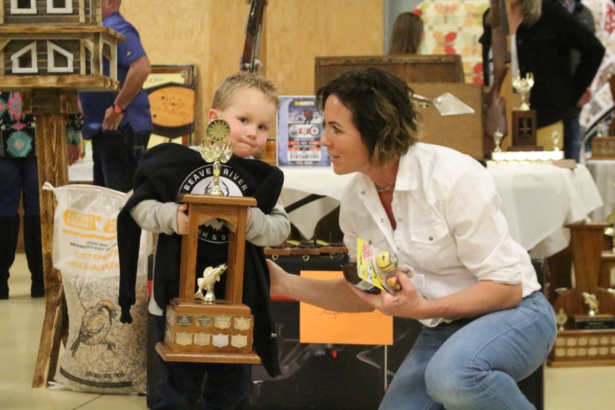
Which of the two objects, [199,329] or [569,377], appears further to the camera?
[569,377]

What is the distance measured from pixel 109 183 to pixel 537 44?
2109mm

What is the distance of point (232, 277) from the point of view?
316 centimetres

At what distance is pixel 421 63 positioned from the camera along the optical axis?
5.57 metres

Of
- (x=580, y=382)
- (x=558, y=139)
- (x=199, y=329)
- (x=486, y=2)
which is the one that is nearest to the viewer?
(x=199, y=329)

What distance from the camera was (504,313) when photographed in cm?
327

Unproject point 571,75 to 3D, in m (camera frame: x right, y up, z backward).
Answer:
(1.28, 0.63, -6.68)

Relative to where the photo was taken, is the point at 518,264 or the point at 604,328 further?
the point at 604,328

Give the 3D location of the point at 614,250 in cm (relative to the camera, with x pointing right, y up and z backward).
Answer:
(134, -20, -603)

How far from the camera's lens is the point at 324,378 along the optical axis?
14.6ft

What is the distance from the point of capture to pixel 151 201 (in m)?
3.26

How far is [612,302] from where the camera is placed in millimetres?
5783

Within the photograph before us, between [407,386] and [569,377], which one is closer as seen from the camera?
[407,386]

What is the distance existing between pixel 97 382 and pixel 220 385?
145 cm

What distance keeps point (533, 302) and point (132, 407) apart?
1721 mm

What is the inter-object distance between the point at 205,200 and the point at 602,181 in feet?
16.1

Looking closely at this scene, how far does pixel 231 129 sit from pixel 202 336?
574 mm

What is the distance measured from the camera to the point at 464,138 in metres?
5.09

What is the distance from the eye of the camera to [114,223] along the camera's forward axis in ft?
15.7

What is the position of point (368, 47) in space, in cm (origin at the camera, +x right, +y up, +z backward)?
(37, 95, -830)

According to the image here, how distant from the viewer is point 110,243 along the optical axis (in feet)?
15.6

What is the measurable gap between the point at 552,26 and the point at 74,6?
2648 millimetres

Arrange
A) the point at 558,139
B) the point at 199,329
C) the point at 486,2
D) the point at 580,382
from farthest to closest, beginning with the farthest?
the point at 486,2, the point at 558,139, the point at 580,382, the point at 199,329
